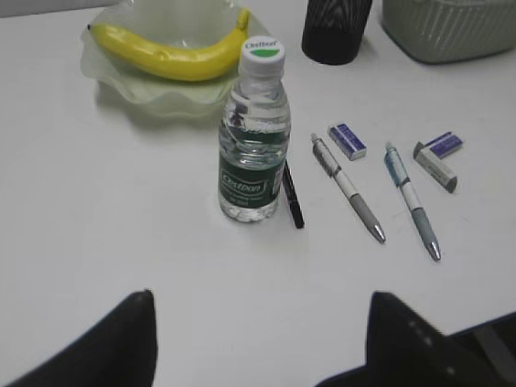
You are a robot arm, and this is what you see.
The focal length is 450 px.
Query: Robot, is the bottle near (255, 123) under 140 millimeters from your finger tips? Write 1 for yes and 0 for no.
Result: 0
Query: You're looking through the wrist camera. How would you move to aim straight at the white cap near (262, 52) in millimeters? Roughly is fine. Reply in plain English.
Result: Go 3 millimeters to the right and 61 millimeters up.
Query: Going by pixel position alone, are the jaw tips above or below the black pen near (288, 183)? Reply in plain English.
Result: The jaw tips appear below the black pen near (288, 183) in the photo.
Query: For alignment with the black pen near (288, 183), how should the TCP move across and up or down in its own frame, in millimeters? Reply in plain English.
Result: The in-plane displacement from the gripper axis to the black pen near (288, 183) amounts to 33 millimeters to the right and 66 millimeters down.
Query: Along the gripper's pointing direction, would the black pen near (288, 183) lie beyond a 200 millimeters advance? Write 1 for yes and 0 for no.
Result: 1
